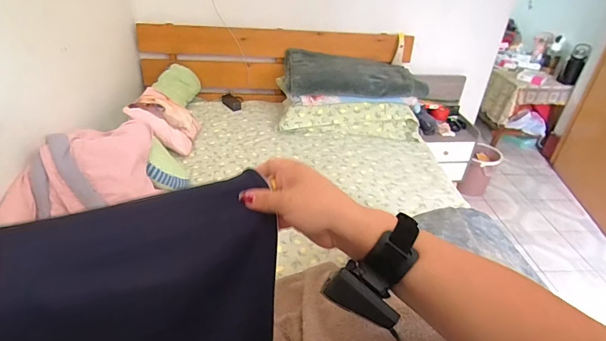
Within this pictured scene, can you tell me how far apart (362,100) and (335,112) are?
14.0 cm

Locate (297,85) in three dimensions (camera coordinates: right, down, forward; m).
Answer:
(-0.027, -0.404, 1.754)

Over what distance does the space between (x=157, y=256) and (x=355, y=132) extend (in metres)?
1.557

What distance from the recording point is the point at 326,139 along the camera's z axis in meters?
1.797

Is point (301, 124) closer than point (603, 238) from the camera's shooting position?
Yes

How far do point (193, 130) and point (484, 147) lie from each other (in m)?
1.796

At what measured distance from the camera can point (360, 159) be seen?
163.6cm

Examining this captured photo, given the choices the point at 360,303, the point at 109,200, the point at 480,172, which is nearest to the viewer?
the point at 360,303

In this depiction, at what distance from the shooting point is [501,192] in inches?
94.07

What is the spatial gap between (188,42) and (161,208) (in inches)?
74.60

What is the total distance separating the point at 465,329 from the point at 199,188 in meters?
0.264

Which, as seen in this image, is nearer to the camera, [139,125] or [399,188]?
[139,125]

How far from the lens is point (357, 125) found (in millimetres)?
1805

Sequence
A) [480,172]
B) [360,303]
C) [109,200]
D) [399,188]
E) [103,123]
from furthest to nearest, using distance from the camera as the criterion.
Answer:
[480,172]
[103,123]
[399,188]
[109,200]
[360,303]

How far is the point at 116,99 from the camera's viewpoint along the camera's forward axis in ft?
5.611

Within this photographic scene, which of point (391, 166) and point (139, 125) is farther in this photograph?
point (391, 166)

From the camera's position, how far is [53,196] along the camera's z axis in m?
1.034

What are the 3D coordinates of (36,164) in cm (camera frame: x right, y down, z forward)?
(-75.1, -1.6, 103.5)

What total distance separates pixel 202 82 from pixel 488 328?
2109mm

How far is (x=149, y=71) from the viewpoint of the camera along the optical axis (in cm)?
197.2

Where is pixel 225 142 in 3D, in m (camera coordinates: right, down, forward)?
(-0.358, -0.130, 1.692)

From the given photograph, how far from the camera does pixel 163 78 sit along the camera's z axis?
6.364 ft

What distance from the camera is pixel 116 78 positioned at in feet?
5.580
